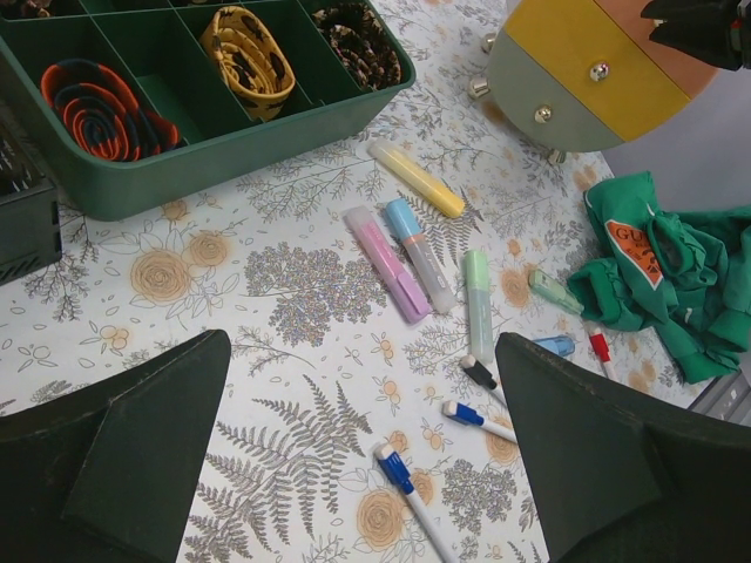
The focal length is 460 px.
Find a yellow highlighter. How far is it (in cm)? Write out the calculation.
Location: (428, 187)
Edge pixels: (373, 142), (461, 213)
Span in pixels = √((461 - 373)² + (213 - 142)²) = 113 px
Real span ≈ 11.9 cm
Distance from the camera = focal length · real span / span in pixels = 460 · 11.9 / 113 = 48.4 cm
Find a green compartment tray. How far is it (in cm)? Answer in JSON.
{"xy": [144, 40], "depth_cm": 33.5}
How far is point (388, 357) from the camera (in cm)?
39.6
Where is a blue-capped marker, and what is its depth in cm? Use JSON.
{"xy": [390, 460], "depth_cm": 34.9}
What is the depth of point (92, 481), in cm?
7.7
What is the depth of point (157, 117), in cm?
28.7
